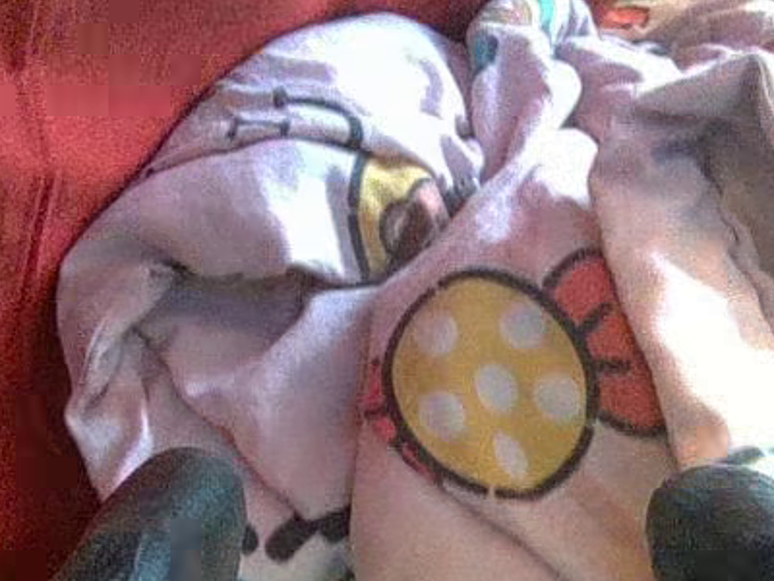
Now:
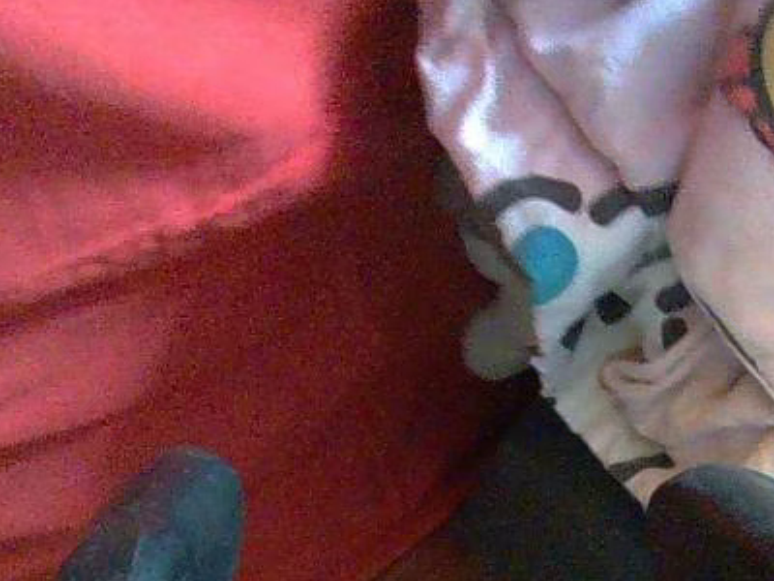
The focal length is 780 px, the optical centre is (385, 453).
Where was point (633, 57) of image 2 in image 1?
[285, 394]
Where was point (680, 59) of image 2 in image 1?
[326, 391]
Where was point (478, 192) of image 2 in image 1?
hidden
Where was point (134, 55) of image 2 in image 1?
out of view
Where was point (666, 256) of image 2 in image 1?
[364, 574]
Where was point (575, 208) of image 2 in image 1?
[251, 547]
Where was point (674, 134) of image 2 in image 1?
[336, 461]
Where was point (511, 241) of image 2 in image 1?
out of view
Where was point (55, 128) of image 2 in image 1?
out of view
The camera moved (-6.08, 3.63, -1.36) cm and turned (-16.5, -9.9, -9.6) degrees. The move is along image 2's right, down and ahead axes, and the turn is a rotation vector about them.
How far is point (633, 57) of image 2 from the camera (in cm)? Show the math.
Same point in image 1: (285, 394)
Lens distortion: small
Corrected for the turn = (285, 394) rotated by (16.5, 9.9, 9.6) degrees = (450, 152)
Parallax in x = 450 − 633 = -183 px
Pixels from centre = 450 − 385 = 65 px
Depth = (focal length × move right − pixels from centre × move ahead) ÷ parallax = (780 × (-6.08) − 65 × (-1.36)) ÷ (-183) = (-4742.4 − (-88.4)) ÷ (-183) = -4654 ÷ (-183) = 25.4 cm
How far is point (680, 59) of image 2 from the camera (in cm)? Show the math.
Same point in image 1: (326, 391)
Lens distortion: small
Corrected for the turn = (326, 391) rotated by (16.5, 9.9, 9.6) degrees = (494, 155)
Parallax in x = 494 − 680 = -186 px
Pixels from centre = 494 − 385 = 109 px
Depth = (focal length × move right − pixels from centre × move ahead) ÷ parallax = (780 × (-6.08) − 109 × (-1.36)) ÷ (-186) = (-4742.4 − (-148.24)) ÷ (-186) = -4594.16 ÷ (-186) = 24.7 cm
